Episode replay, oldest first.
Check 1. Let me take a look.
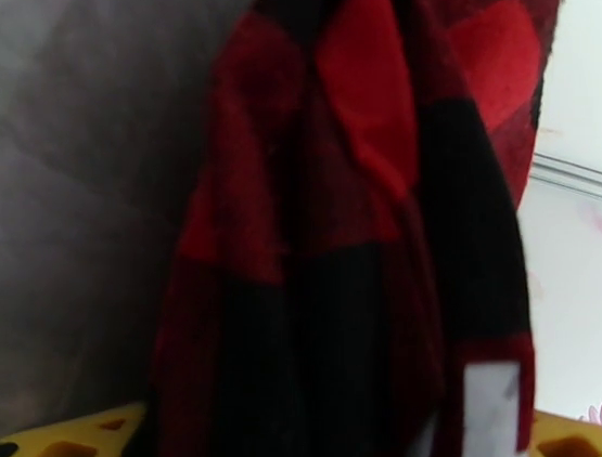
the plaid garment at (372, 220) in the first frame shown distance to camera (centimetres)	6.1
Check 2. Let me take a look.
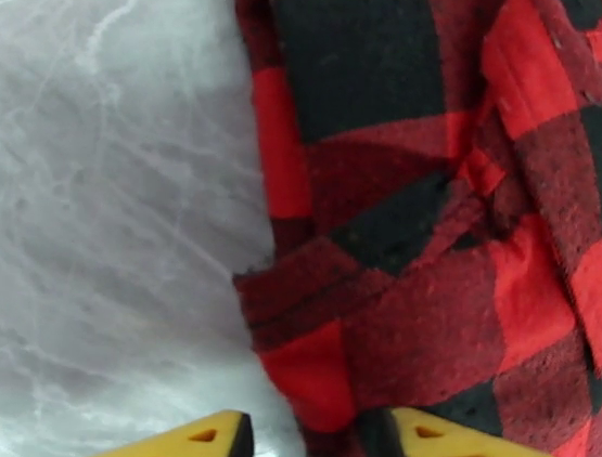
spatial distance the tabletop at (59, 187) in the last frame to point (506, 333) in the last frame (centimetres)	12.2
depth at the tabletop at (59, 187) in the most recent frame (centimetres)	10.3
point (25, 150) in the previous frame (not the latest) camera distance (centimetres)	6.1
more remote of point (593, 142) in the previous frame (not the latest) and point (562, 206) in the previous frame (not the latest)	point (562, 206) in the previous frame (not the latest)
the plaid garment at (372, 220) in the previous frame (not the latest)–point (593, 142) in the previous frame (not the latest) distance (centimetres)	56.8
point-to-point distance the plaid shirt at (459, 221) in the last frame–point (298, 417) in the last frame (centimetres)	6.7
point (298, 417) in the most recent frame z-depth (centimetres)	11.4
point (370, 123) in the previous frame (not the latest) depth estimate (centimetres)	6.4
